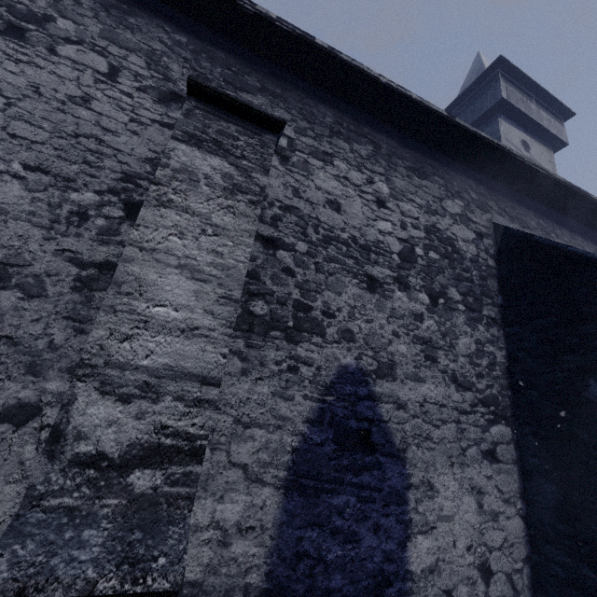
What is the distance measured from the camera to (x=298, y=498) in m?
2.43

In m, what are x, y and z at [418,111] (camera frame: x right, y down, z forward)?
(1.63, -2.54, 4.05)

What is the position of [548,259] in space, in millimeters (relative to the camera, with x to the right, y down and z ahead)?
(3124, -483, 3723)

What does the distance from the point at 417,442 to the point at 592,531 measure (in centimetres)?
171

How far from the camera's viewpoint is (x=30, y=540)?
1.00 meters

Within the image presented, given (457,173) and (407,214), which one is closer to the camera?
(407,214)

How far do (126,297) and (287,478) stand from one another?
1.94m

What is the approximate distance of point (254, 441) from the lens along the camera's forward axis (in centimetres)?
243

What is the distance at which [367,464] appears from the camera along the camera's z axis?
108 inches

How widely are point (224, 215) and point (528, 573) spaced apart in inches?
179

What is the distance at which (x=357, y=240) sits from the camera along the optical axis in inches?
136

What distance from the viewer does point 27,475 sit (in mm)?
1868

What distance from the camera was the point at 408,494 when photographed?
2.81 m

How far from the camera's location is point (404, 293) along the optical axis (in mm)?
3500

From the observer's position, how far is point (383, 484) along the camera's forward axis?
108 inches

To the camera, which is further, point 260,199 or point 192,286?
point 260,199

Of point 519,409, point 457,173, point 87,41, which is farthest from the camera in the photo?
point 457,173

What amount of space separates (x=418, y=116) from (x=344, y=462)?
440 centimetres

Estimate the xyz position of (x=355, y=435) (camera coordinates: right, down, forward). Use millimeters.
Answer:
(533, 1271, 2775)

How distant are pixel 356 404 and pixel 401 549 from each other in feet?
4.19

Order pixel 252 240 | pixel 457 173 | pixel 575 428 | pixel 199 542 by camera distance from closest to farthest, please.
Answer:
pixel 252 240
pixel 199 542
pixel 575 428
pixel 457 173

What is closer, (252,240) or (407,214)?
(252,240)

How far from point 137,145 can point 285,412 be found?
9.08 feet
